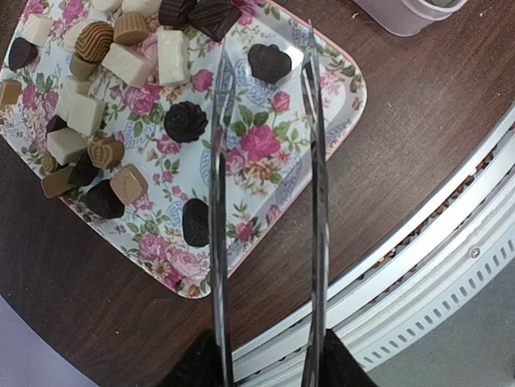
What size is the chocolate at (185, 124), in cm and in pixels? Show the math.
Real span ≈ 2.7 cm
Edges: (185, 101), (185, 142)
Span in pixels = 142 − 101 = 41 px
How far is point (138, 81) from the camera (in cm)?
16.0
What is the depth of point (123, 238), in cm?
20.7
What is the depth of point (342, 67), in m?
0.147
